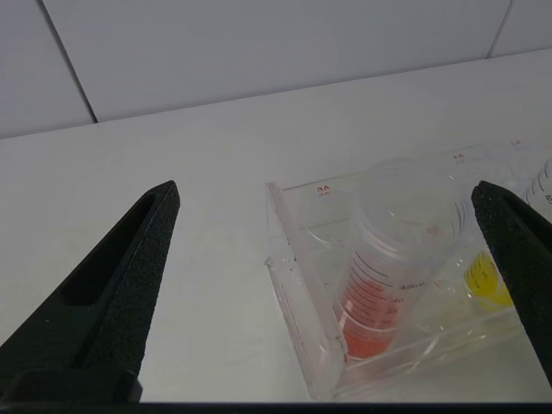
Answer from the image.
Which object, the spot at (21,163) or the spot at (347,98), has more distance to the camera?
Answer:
spot at (347,98)
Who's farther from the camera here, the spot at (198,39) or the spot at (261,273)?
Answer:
spot at (198,39)
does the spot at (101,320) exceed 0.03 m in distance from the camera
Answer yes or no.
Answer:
Yes.
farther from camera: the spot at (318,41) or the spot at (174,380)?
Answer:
spot at (318,41)
